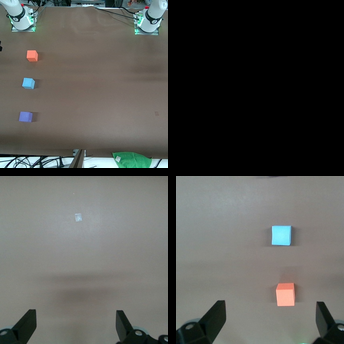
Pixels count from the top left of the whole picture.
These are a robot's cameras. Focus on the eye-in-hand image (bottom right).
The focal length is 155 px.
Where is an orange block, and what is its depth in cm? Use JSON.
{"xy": [285, 294], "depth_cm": 54.7}
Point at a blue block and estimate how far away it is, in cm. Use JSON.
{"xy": [281, 235], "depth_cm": 51.5}
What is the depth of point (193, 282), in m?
0.64
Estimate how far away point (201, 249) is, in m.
0.61
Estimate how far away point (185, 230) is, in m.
0.60
